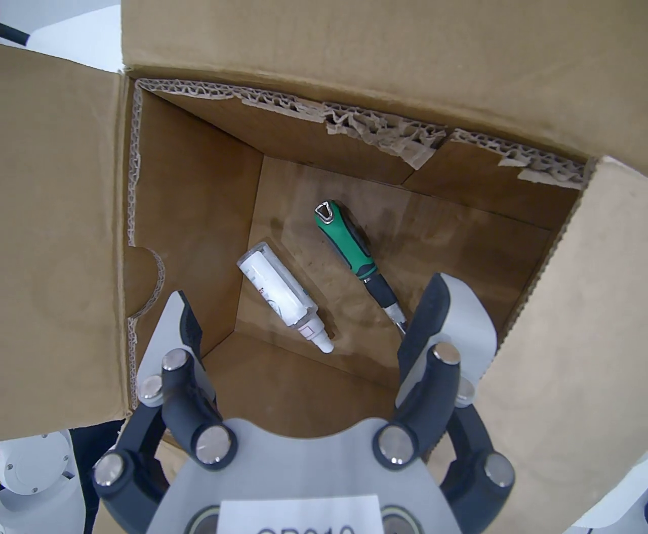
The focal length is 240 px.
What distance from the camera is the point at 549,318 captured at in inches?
9.33

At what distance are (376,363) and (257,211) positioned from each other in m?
0.234

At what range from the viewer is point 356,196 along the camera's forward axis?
0.259 metres

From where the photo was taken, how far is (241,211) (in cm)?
27.4

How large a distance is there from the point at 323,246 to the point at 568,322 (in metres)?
0.267

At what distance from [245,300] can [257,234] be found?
0.300 feet

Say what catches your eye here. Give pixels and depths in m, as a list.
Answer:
- green-handled screwdriver (350, 248): 0.250 m

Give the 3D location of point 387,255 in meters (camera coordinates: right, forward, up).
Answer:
(0.081, 0.266, 0.020)

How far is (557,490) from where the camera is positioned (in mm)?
282

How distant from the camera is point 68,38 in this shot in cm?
28.4

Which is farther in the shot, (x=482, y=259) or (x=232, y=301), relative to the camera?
(x=232, y=301)

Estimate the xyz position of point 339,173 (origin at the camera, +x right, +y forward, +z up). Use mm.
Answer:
(29, 256, 108)

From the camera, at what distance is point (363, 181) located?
0.832 ft

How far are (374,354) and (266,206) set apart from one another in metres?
0.219

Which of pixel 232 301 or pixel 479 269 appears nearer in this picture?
pixel 479 269

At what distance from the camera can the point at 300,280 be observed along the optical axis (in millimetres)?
300

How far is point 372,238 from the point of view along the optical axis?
26.5 centimetres
